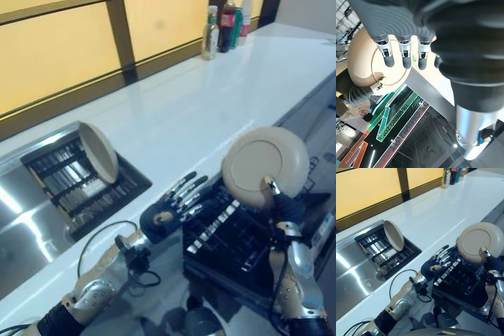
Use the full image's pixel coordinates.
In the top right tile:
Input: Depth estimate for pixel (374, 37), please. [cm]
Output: 9.9 centimetres.
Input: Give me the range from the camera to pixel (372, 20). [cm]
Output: 7.5 centimetres.
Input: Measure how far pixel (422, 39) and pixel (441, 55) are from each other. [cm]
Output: 5.2 centimetres.
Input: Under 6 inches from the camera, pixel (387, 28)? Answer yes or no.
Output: Yes.
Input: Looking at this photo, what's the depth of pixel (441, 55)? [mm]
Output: 71 millimetres.
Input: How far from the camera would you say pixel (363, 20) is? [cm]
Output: 7.6 centimetres.
